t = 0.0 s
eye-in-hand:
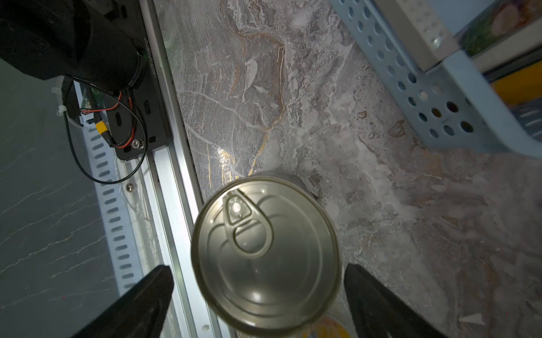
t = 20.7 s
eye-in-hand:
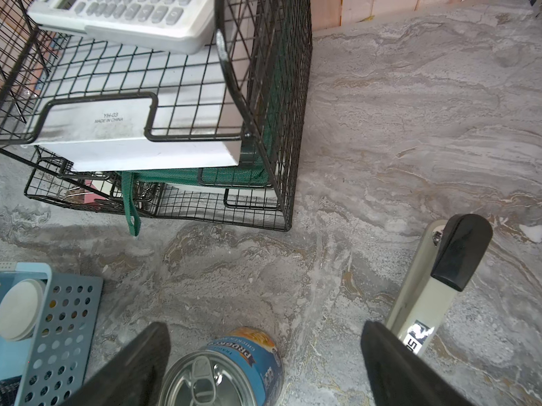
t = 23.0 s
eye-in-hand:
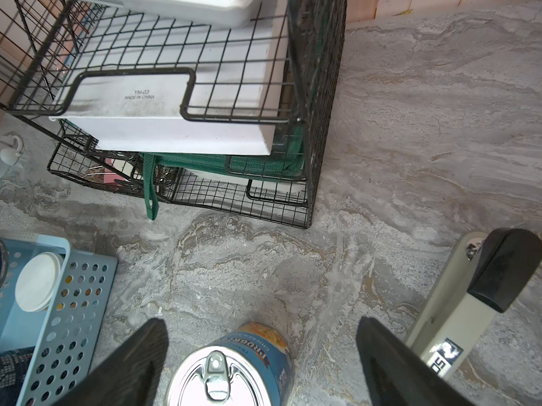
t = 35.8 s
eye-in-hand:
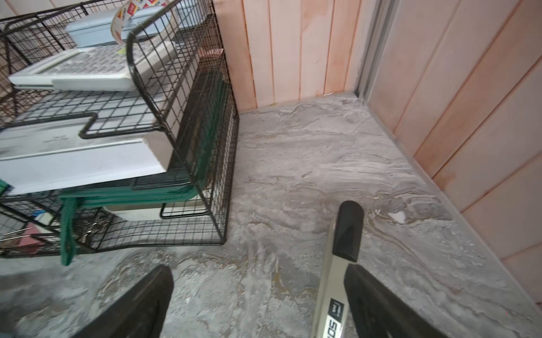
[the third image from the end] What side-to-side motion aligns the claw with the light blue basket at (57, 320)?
left 26.3 centimetres

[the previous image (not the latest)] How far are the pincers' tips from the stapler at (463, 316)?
about 19.4 centimetres

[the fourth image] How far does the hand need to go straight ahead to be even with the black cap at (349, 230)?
about 9.9 centimetres

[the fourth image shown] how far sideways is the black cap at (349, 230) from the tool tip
right 9.9 centimetres

